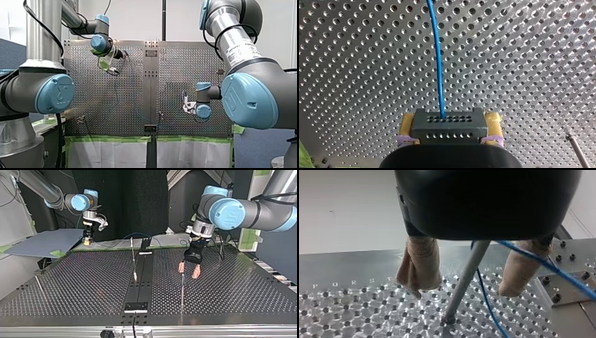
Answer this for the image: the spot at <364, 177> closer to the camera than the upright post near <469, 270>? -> no
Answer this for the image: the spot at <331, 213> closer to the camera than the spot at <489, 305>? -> no
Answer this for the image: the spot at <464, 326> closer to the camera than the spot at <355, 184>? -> yes
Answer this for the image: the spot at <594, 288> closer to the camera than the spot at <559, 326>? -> no
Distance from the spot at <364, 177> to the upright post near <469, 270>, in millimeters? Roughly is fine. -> about 1529 mm
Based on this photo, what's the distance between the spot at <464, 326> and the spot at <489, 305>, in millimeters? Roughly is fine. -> about 48 mm
